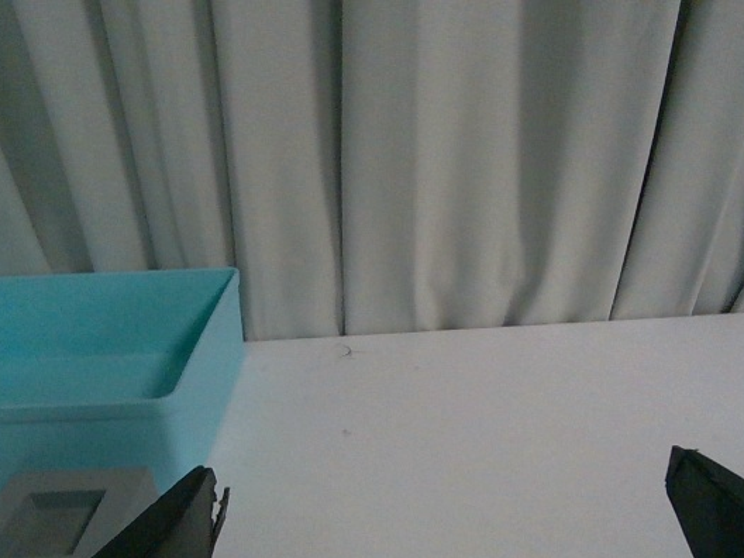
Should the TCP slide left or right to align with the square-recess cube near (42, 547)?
left
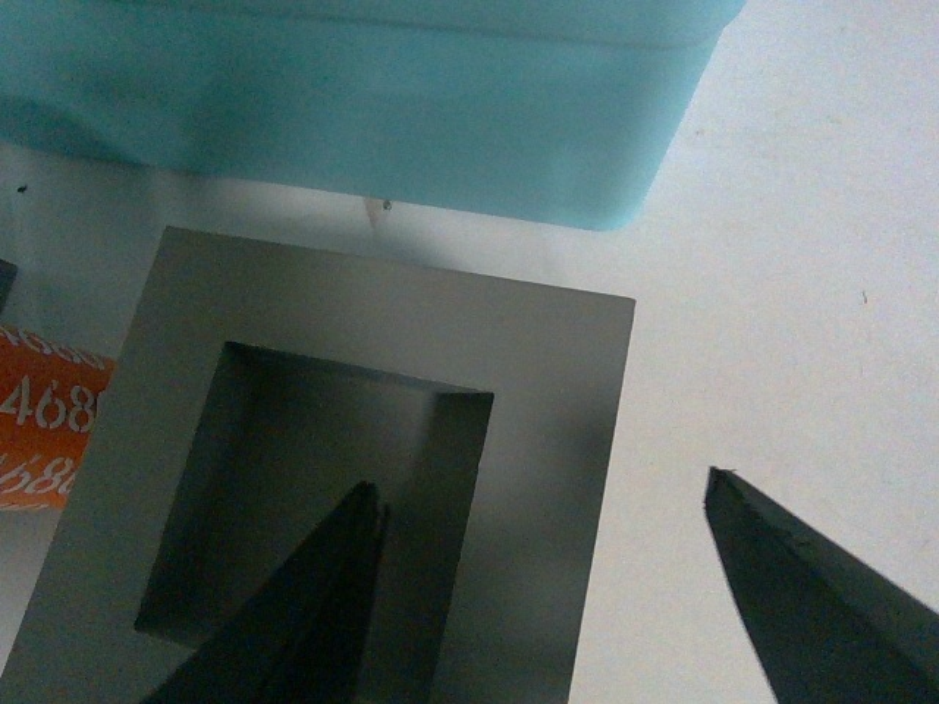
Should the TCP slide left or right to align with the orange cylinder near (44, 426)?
left
